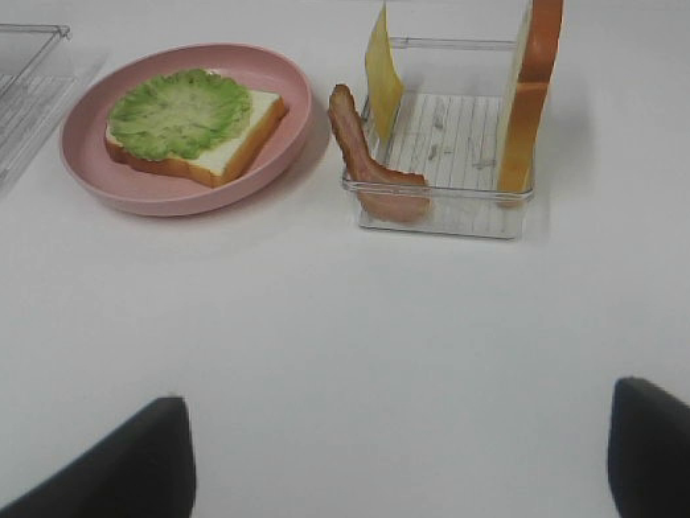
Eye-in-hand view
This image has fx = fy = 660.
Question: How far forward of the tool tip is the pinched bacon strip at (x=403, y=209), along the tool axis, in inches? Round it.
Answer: 14

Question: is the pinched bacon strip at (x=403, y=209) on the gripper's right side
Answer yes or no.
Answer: yes

